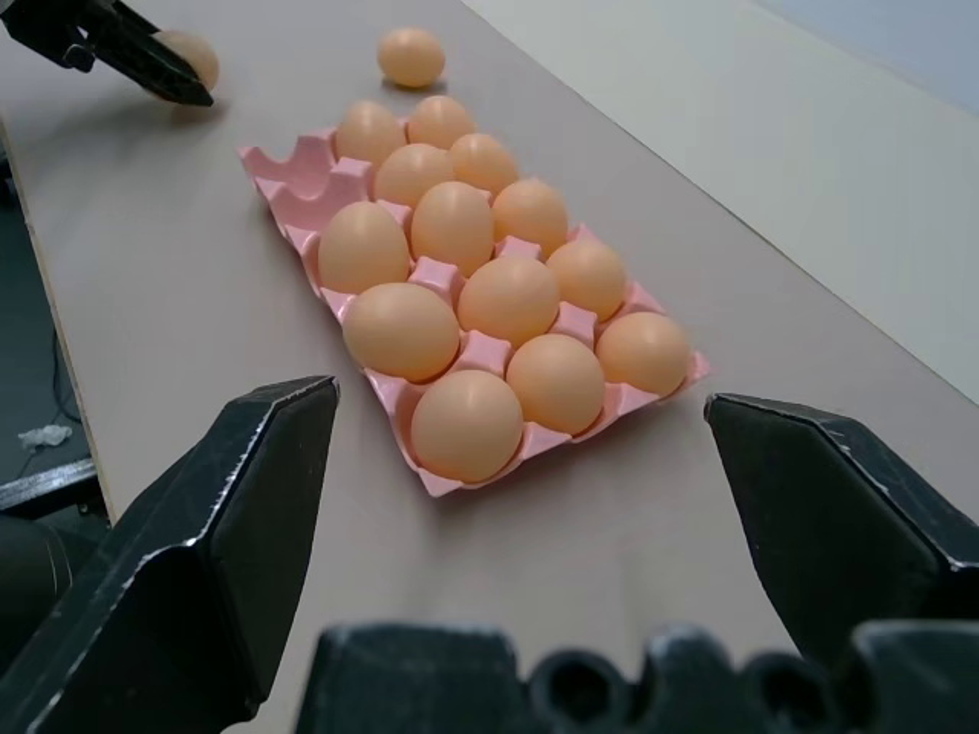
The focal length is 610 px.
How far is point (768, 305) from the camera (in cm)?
33.7
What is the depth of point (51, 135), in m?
0.363
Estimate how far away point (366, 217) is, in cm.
26.8
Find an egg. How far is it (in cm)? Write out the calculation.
Pixel: (467, 421)
Endpoints: (450, 477), (485, 372)
Apparent size = sqrt((485 - 450)^2 + (477 - 372)^2) = 111 px
Real size ≈ 4.0 cm
Depth = focal length * real size / apparent size = 610 * 4.0 / 111 = 22.0 cm
